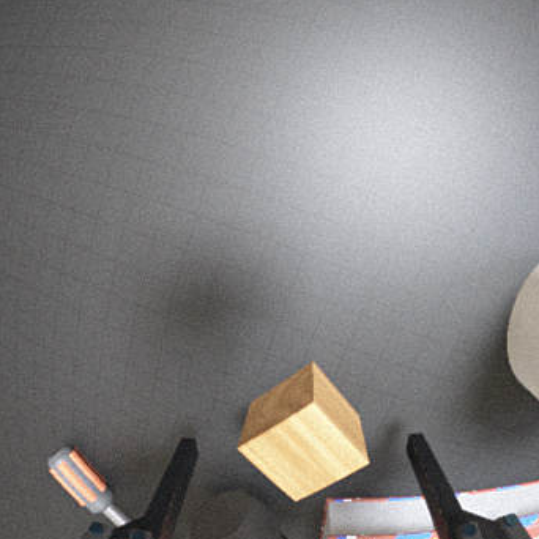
end effector tip to the charger distance: 5 cm
the screwdriver vert. offset from the tool axis, wrist cam: down 5 cm
end effector aim correction toward the block at (303, 434): right 0 cm; up 2 cm
the screwdriver left-right offset from the gripper axis: left 11 cm
TCP to the spot at (11, 494) along tool axis: 2 cm
the spot at (63, 415) approach-axis distance ahead of gripper: 2 cm
pre-approach gripper alignment for the spot at (11, 494): left 23 cm; down 11 cm
the spot at (63, 415) horizontal side vs hand: left
